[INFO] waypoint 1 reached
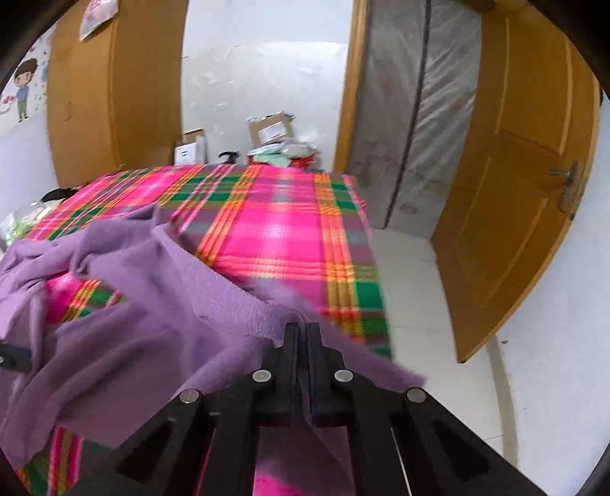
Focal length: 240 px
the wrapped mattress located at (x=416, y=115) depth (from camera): 43.3in
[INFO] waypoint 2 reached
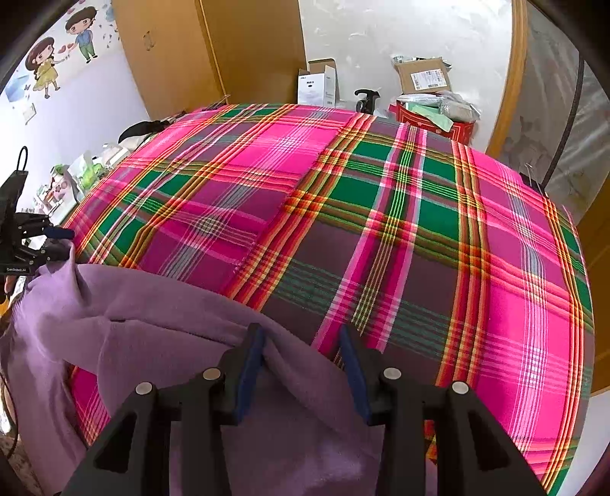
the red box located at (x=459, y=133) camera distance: 22.2in
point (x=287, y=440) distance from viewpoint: 3.7in
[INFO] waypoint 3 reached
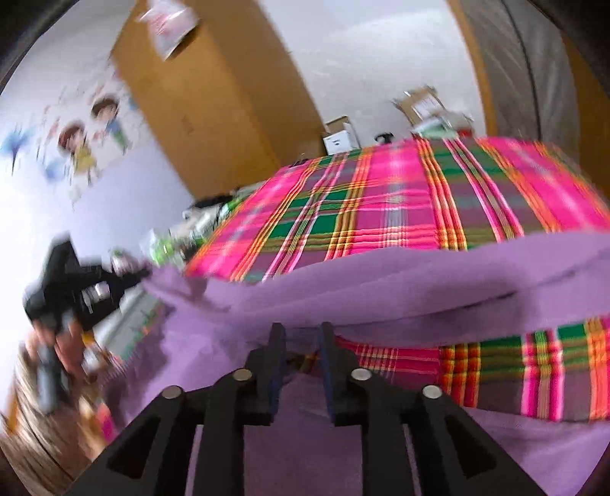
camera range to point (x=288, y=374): 7.0in
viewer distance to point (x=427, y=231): 9.0in
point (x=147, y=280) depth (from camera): 9.8in
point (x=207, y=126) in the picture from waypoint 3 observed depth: 35.9in
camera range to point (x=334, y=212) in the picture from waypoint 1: 13.5in
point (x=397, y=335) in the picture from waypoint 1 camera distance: 39.9in
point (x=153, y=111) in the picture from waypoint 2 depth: 37.0in
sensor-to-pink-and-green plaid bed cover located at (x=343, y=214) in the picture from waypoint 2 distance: 6.9in
